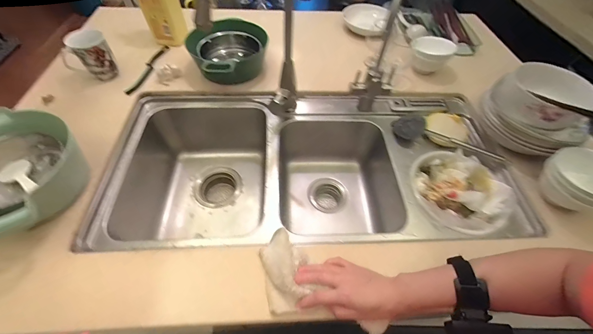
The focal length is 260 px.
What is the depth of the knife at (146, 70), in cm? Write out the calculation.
Edges: (166, 45), (127, 95)
Actual span parallel to the image plane ≈ 18.5 cm
Span in pixels = √((166 − 127)² + (95 − 45)²) = 63 px
Distance = focal length × actual span / span in pixels = 260 × 18.5 / 63 = 76.3 cm
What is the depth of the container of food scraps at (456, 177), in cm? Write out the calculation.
Edges: (413, 192), (513, 192)
Actual span parallel to the image plane ≈ 23.6 cm
Span in pixels = 513 − 413 = 100 px
Distance = focal length × actual span / span in pixels = 260 × 23.6 / 100 = 61.4 cm
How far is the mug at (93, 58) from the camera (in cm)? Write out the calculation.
Edges: (61, 57), (114, 57)
Actual span parallel to the image plane ≈ 13.8 cm
Span in pixels = 114 − 61 = 53 px
Distance = focal length × actual span / span in pixels = 260 × 13.8 / 53 = 67.7 cm
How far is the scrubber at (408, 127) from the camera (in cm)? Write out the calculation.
Edges: (391, 125), (426, 125)
Actual span parallel to the image plane ≈ 9.3 cm
Span in pixels = 426 − 391 = 35 px
Distance = focal length × actual span / span in pixels = 260 × 9.3 / 35 = 69.1 cm
